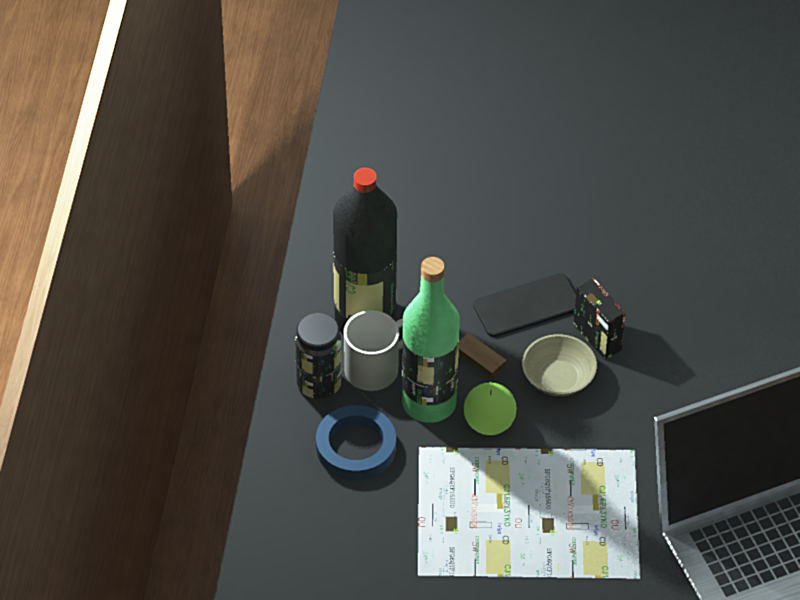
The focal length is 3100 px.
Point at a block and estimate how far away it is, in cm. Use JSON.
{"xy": [481, 356], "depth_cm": 436.0}
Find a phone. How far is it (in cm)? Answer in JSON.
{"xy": [526, 305], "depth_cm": 442.6}
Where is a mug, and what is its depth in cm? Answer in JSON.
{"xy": [371, 350], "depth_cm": 438.0}
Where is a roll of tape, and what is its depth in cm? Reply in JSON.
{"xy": [356, 466], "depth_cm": 423.2}
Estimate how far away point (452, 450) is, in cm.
427.9
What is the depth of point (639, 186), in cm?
457.6
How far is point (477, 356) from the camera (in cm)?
436.0
